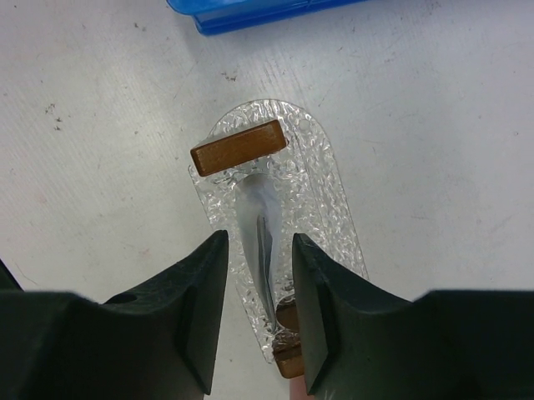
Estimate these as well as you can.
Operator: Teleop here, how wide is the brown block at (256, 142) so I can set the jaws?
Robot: approximately 1.8 cm
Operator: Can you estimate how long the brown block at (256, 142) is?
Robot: approximately 5.9 cm
